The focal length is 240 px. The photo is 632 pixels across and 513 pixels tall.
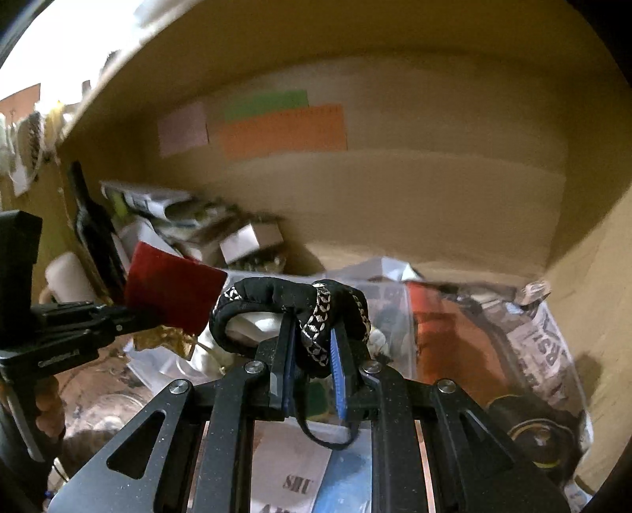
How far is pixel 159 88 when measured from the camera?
23.0cm

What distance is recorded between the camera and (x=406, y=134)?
0.825ft

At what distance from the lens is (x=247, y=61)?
0.703 feet

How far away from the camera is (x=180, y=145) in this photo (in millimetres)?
381

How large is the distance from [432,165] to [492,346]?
0.236 meters

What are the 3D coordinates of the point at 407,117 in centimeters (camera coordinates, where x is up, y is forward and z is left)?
(17.2, 24.0, -11.5)

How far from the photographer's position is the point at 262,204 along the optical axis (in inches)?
15.18

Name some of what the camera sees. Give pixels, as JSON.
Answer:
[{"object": "black chain-trimmed scrunchie", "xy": [292, 300]}]

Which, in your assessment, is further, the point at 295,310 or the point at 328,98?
the point at 328,98

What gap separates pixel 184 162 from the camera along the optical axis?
399 mm

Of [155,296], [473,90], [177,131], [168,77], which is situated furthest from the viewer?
[177,131]

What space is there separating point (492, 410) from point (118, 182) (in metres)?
0.641

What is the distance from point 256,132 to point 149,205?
0.642 feet

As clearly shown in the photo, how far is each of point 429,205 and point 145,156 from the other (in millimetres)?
575

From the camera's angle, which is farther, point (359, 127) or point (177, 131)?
point (177, 131)

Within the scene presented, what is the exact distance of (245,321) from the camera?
0.399 ft

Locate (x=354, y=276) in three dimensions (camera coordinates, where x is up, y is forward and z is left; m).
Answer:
(-0.023, 0.344, -0.061)

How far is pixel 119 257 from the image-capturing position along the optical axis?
0.287 meters
